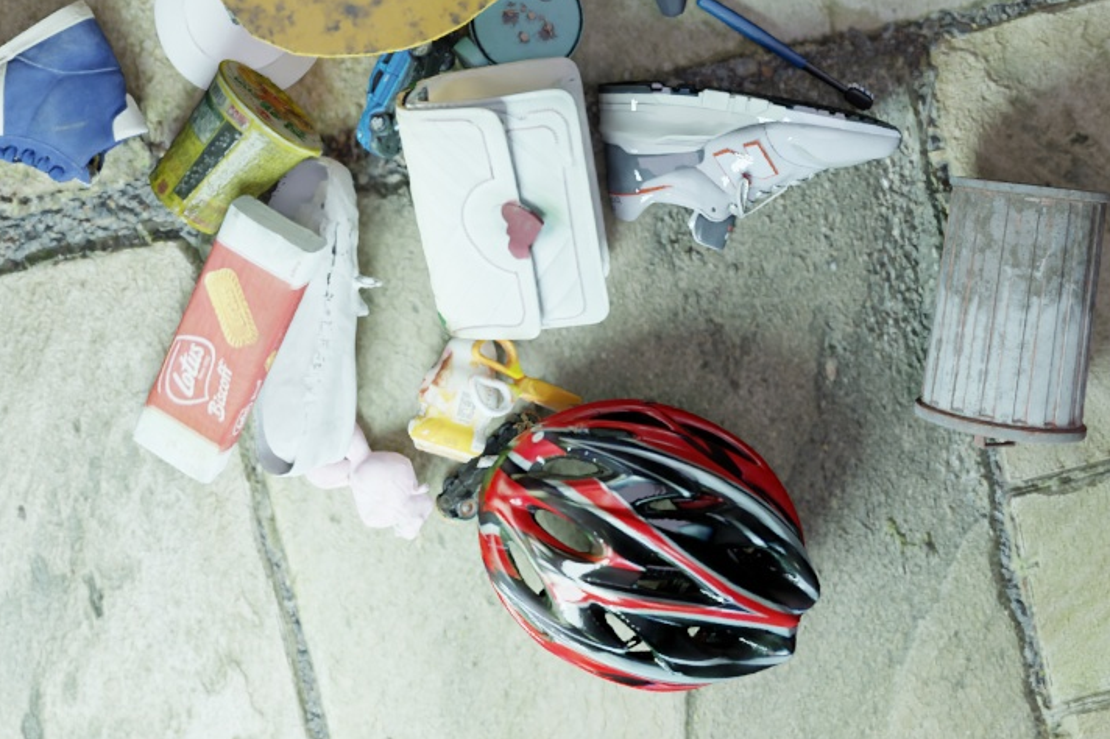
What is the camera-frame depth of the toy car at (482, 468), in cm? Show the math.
Opposite edges: (532, 404), (452, 519)
Physical size across the view ≈ 11.3 cm
Size in the image = √((532 − 452)² + (519 − 404)²) = 140 px
Focal length ≈ 1430 px
Distance from the camera = focal length × physical size ÷ size in the image = 1430 × 11.3 ÷ 140 = 115.4 cm
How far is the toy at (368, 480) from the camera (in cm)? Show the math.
Opposite edges: (326, 464), (418, 535)
Physical size across the view ≈ 9.3 cm
Size in the image = √((418 − 326)² + (535 − 464)²) = 116 px
Distance from the camera = focal length × physical size ÷ size in the image = 1430 × 9.3 ÷ 116 = 114.6 cm
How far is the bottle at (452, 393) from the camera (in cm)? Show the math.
Opposite edges: (475, 341), (410, 439)
Physical size across the view ≈ 9.3 cm
Size in the image = √((475 − 410)² + (439 − 341)²) = 118 px
Distance from the camera = focal length × physical size ÷ size in the image = 1430 × 9.3 ÷ 118 = 112.7 cm
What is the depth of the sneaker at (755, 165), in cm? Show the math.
Opposite edges: (598, 99), (900, 142)
Physical size across the view ≈ 24.2 cm
Size in the image = √((900 − 598)² + (142 − 99)²) = 305 px
Distance from the camera = focal length × physical size ÷ size in the image = 1430 × 24.2 ÷ 305 = 113.5 cm
